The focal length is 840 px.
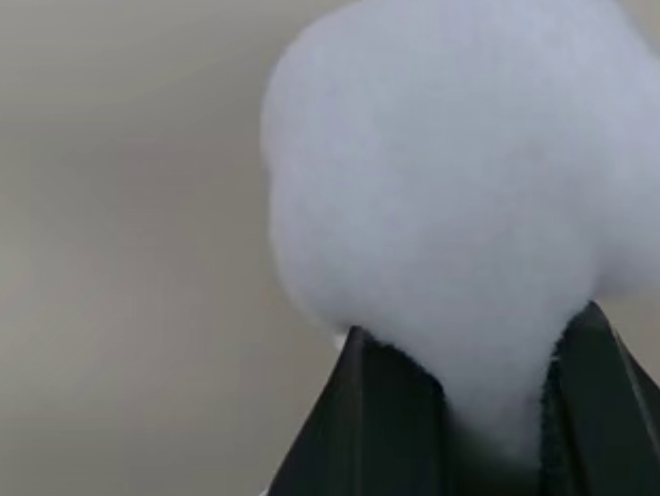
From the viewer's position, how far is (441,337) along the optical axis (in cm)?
6.8

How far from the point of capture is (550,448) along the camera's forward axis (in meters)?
0.064

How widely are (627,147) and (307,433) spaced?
0.038 m

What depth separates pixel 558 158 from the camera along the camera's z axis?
71 mm

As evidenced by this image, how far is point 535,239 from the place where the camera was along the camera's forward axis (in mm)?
70

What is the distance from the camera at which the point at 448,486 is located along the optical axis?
61 mm

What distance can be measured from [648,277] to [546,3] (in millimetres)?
28

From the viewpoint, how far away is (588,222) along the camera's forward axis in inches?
2.83

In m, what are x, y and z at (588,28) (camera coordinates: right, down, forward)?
(0.024, -0.021, 0.077)

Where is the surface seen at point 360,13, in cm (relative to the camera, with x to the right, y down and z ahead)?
(0.3, -2.3, 8.2)

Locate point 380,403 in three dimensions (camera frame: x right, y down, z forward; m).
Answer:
(0.004, 0.012, 0.065)

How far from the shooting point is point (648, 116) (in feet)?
0.252

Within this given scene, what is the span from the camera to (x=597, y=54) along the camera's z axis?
0.250 feet

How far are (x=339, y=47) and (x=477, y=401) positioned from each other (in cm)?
3.6

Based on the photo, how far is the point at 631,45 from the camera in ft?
0.262
